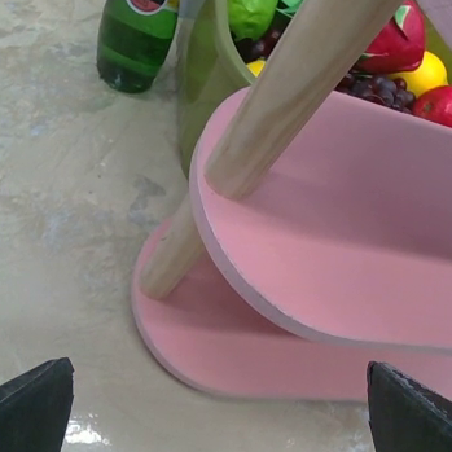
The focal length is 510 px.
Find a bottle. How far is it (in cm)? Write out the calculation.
Position in the image: (137, 27)
Endpoints: (100, 27), (172, 35)
Apparent size = sqrt((172 - 100)^2 + (35 - 27)^2) = 72 px
Actual size ≈ 6.8 cm
Depth = focal length * actual size / apparent size = 510 * 6.8 / 72 = 48.2 cm
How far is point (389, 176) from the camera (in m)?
0.335
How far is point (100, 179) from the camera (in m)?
0.468
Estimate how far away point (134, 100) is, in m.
0.518
